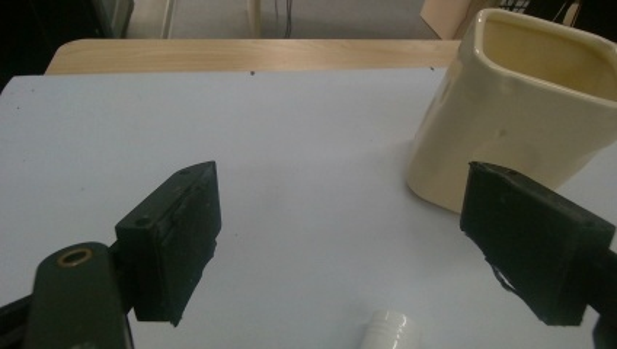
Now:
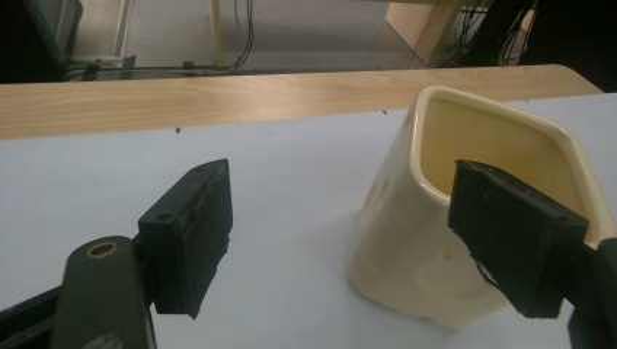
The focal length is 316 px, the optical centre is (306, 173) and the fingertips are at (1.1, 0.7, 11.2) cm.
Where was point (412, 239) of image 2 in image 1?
[473, 119]
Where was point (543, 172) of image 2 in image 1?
[587, 79]
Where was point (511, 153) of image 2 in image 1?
[558, 69]
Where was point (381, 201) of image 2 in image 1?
[443, 100]
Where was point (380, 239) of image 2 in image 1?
[442, 131]
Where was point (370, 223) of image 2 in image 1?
[430, 125]
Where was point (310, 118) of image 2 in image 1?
[363, 69]
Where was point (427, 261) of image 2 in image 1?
[484, 141]
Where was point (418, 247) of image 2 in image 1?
[478, 127]
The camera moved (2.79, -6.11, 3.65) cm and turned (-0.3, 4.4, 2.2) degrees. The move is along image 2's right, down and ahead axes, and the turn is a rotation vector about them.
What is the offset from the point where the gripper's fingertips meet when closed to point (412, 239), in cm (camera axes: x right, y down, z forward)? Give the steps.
Same point in image 1: (473, 119)
Lens distortion: small
Corrected for the turn = (473, 119) rotated by (0.3, -4.4, -2.2) degrees = (441, 114)
Disparity in y = 114 - 239 = -125 px
Pixels from centre = 114 - 173 = -59 px
Depth = (focal length * move down - pixels from centre * move ahead) / disparity = (316 * (-6.11) - (-59) * 3.65) / (-125) = (-1930.76 - (-215.35)) / (-125) = -1715.41 / (-125) = 13.7 cm
Right of the camera = (x - centre x) * depth / focal length = (412 - 306) * 13.7 / 316 = 4.6 cm
Down from the camera = (y - centre y) * depth / focal length = (239 - 173) * 13.7 / 316 = 2.9 cm
From the fingertips = (right, down, depth) - fingertips = (4.6, 2.9, 13.7) - (1.1, 0.7, 11.2) = (3.5, 2.2, 2.5) cm
Between the fingers? no
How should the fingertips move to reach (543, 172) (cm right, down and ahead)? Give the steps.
Same point in image 1: (587, 79)
Lens distortion: small
Corrected for the turn = (587, 79) rotated by (0.3, -4.4, -2.2) degrees = (543, 73)
Disparity in y = 73 - 172 = -99 px
Pixels from centre = 73 - 173 = -100 px
Depth = (focal length * move down - pixels from centre * move ahead) / disparity = (316 * (-6.11) - (-100) * 3.65) / (-99) = (-1930.76 - (-365)) / (-99) = -1565.76 / (-99) = 15.8 cm
Right of the camera ~ 12.0 cm
Down from the camera ~ -0.1 cm
From the fingertips = (right, down, depth) - fingertips = (12.0, -0.1, 15.8) - (1.1, 0.7, 11.2) = (10.9, -0.8, 4.6) cm
Between the fingers? no
